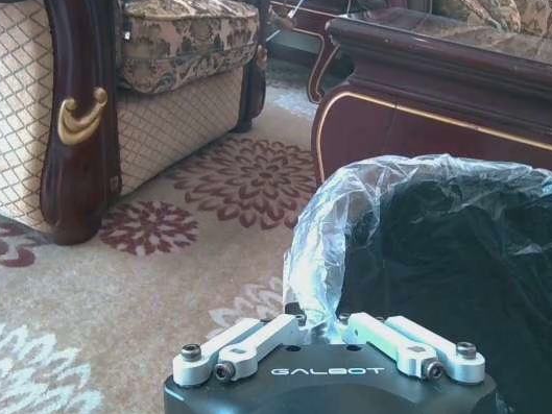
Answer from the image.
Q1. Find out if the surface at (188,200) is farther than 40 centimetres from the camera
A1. Yes.

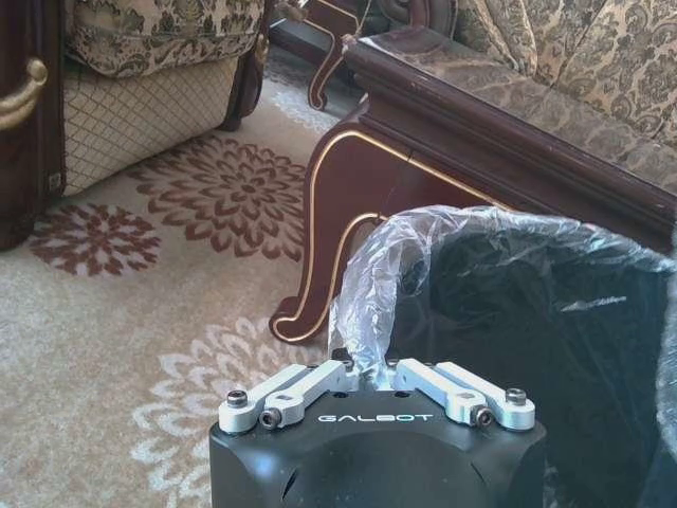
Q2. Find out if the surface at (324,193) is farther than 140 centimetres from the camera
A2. No.

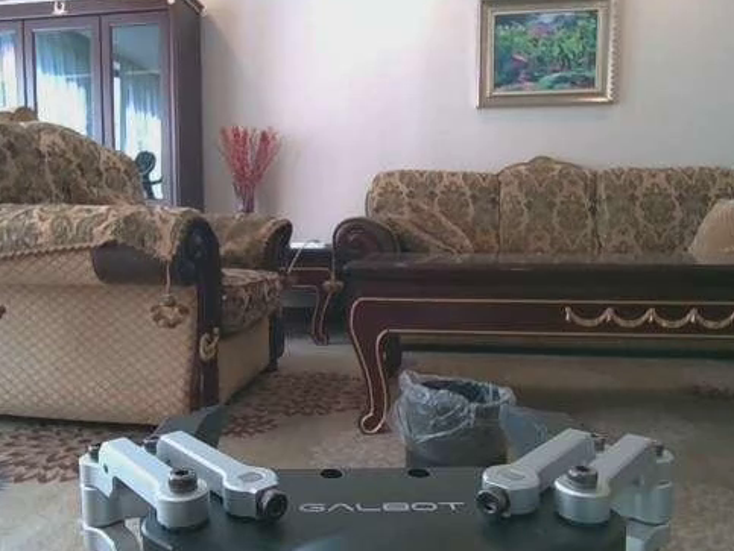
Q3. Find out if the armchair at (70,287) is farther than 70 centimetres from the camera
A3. Yes.

